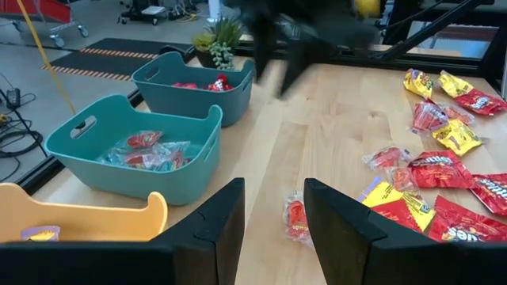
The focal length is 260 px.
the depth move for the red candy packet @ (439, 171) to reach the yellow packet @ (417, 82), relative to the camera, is farther
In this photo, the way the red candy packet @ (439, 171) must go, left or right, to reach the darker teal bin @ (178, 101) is left.
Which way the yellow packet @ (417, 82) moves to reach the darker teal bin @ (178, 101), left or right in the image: left.
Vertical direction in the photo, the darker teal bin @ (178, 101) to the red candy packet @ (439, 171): down.
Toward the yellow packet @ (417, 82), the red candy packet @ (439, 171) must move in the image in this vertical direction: up.
